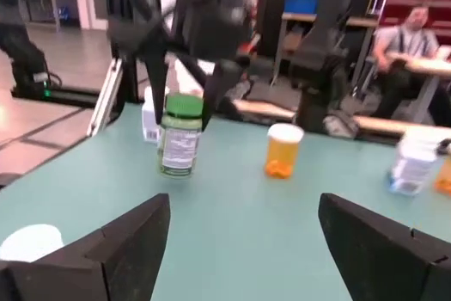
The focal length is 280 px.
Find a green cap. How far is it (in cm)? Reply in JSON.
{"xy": [184, 104], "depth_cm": 29.9}
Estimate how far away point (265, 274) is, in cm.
24.9
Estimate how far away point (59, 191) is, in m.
0.330
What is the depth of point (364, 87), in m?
3.246
